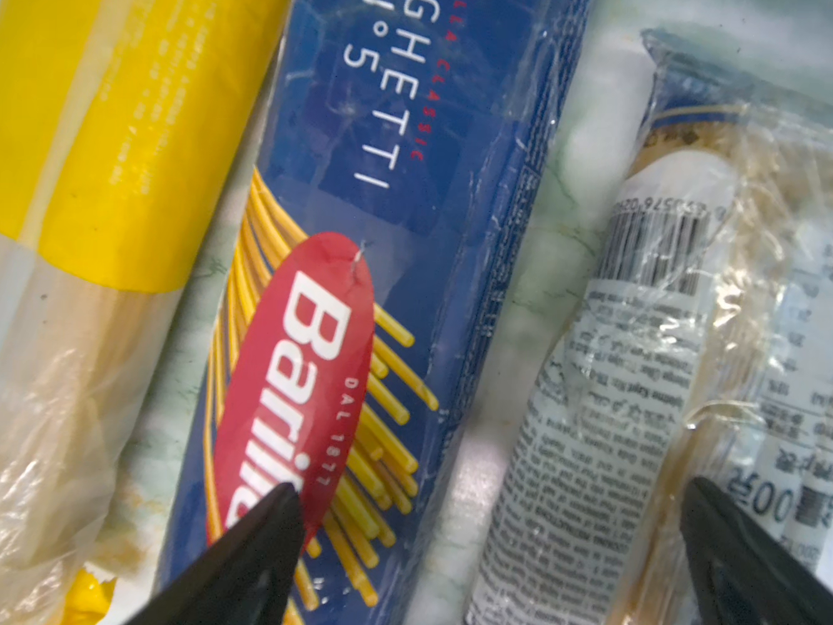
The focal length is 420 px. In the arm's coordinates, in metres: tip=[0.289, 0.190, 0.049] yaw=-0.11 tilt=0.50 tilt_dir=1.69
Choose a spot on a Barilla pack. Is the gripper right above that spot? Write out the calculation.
Barilla pack: at (438, 22)
Spot straight below the gripper: (493, 439)
Gap right in the image: about -0.012 m
Gap up in the image: about 0.106 m
Image right, in the arm's axes = (cos(yaw), sin(yaw)) = (cos(-0.11), sin(-0.11)) = (0.994, -0.110)
Image up, in the arm's axes = (-sin(yaw), cos(yaw)) = (0.110, 0.994)
Move = gap right * image right + gap up * image up = -0.012 * (0.994, -0.110) + 0.106 * (0.110, 0.994) = (0.000, 0.107) m
Target = tip + move = (0.289, 0.190) + (0.000, 0.107) = (0.289, 0.297) m
Distance to move = sqrt(0.000^2 + 0.107^2) = 0.107 m
Lined up (within 0.02 m)? 0.107 >= 0.02, so no
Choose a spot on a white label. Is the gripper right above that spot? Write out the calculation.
White label: at (613, 382)
Spot straight below the gripper: (493, 439)
Gap right in the image: about 0.031 m
Gap up in the image: about 0.027 m
Image right, in the arm's axes = (cos(yaw), sin(yaw)) = (cos(-0.11), sin(-0.11)) = (0.994, -0.110)
Image up, in the arm's axes = (-sin(yaw), cos(yaw)) = (0.110, 0.994)
Move = gap right * image right + gap up * image up = 0.031 * (0.994, -0.110) + 0.027 * (0.110, 0.994) = (0.034, 0.023) m
Target = tip + move = (0.289, 0.190) + (0.034, 0.023) = (0.323, 0.213) m
Distance to move = sqrt(0.034^2 + 0.023^2) = 0.041 m
Lined up (within 0.02 m)? 0.041 >= 0.02, so no
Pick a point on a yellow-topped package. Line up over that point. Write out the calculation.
Yellow-topped package: at (138, 20)
Spot straight below the gripper: (493, 439)
Gap right in the image: about -0.098 m
Gap up in the image: about 0.115 m
Image right, in the arm's axes = (cos(yaw), sin(yaw)) = (cos(-0.11), sin(-0.11)) = (0.994, -0.110)
Image up, in the arm's axes = (-sin(yaw), cos(yaw)) = (0.110, 0.994)
Move = gap right * image right + gap up * image up = -0.098 * (0.994, -0.110) + 0.115 * (0.110, 0.994) = (-0.085, 0.125) m
Target = tip + move = (0.289, 0.190) + (-0.085, 0.125) = (0.204, 0.315) m
Distance to move = sqrt((-0.085)^2 + 0.125^2) = 0.151 m
Lined up already (within 0.02 m)? 0.151 >= 0.02, so no
